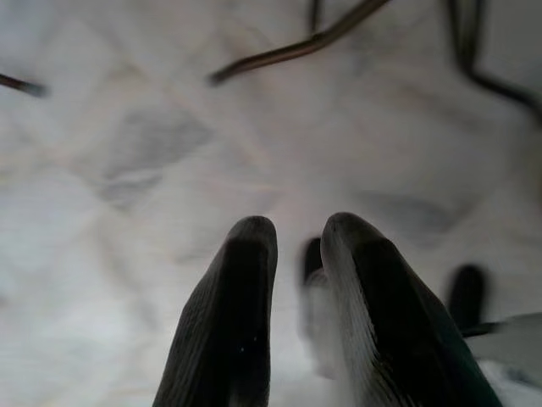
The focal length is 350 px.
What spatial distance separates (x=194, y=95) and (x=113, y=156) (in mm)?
223

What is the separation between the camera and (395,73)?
0.768 metres

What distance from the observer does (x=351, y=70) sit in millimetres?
767

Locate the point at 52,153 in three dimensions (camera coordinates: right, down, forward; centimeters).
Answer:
(-50.2, -11.7, 78.4)

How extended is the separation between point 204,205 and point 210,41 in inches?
14.76

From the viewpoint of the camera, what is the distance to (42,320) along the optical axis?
2.432ft

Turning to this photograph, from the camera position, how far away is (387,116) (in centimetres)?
76.5

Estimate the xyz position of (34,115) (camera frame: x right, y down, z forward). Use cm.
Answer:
(-55.2, -20.5, 79.8)

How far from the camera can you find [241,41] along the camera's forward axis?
2.558ft

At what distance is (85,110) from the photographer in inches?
31.11

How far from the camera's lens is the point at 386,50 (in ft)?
2.523

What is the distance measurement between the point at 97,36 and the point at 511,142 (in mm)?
966

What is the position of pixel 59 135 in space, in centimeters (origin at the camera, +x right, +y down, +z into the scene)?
(-48.7, -15.8, 78.8)

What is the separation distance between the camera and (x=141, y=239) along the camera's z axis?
72.8cm

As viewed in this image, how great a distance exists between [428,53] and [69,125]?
82.1 cm

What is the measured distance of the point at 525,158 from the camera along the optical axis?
763mm

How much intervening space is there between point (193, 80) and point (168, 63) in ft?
0.246

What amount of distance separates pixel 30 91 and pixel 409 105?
2.781 ft
